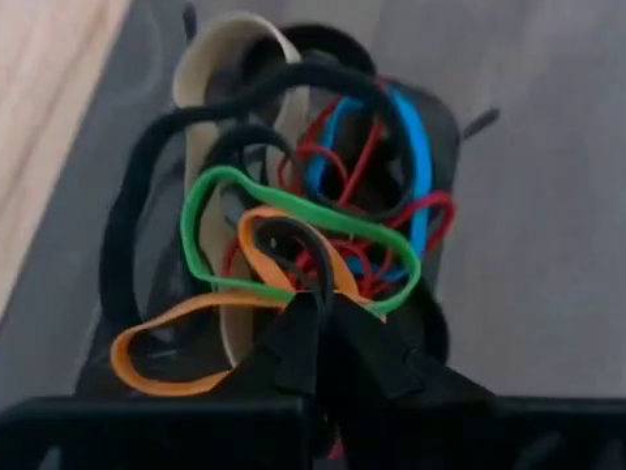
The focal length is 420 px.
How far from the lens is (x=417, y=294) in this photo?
13.8 centimetres

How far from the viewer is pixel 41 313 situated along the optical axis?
0.137 meters

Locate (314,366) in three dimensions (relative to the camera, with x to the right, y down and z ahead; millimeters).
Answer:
(0, 21, 67)

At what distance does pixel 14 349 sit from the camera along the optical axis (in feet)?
0.437

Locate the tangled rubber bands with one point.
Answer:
(288, 235)

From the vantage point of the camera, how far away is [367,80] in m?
0.133

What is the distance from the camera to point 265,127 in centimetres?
13.7

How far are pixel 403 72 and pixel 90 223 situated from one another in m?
0.145

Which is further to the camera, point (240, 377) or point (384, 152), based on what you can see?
point (384, 152)

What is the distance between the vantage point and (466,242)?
0.583ft

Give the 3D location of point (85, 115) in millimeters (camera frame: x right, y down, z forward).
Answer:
(-88, -46, 155)

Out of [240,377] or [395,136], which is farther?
[395,136]

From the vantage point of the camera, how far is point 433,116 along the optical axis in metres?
0.187

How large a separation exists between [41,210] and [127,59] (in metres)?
0.069

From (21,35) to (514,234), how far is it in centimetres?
20.9

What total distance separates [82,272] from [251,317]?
0.065 metres

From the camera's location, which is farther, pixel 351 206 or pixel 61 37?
pixel 61 37

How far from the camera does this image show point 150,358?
13.4cm
